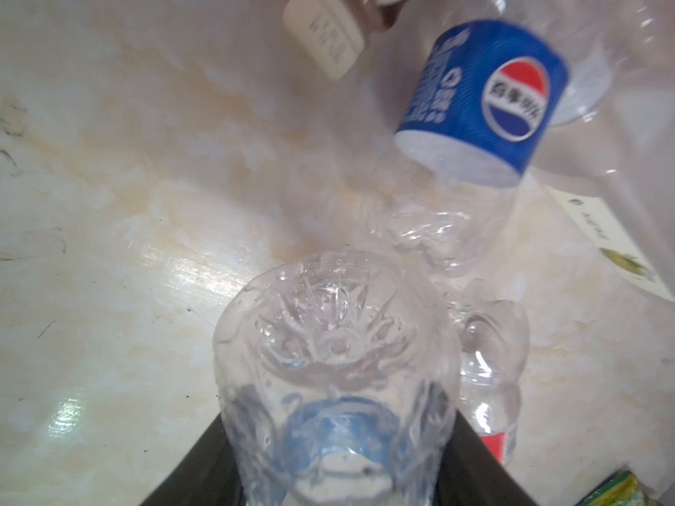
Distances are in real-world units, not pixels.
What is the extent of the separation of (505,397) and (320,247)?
0.134 metres

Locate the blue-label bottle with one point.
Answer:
(334,350)

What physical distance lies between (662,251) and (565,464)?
0.297 metres

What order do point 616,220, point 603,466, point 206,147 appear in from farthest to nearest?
point 603,466
point 616,220
point 206,147

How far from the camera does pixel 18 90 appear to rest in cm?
11.1

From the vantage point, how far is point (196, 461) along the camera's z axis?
64 mm

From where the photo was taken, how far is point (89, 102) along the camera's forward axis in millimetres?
117

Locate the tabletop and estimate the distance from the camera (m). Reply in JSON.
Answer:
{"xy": [58, 219], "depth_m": 0.130}

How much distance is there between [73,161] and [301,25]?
11.4 centimetres

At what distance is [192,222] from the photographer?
145 millimetres

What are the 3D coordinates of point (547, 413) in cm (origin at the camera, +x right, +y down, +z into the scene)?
(21.0, 15.0, 29.1)

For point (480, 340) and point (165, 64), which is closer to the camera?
point (165, 64)

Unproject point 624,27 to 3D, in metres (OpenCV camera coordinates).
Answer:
(0.169, -0.125, 0.162)

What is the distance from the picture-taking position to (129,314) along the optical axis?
154 mm

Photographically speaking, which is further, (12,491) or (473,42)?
(12,491)

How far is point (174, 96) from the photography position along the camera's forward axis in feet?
0.405

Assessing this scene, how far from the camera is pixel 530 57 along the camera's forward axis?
99mm

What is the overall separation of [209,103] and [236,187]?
0.037 m

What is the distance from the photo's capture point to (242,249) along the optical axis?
0.156 meters
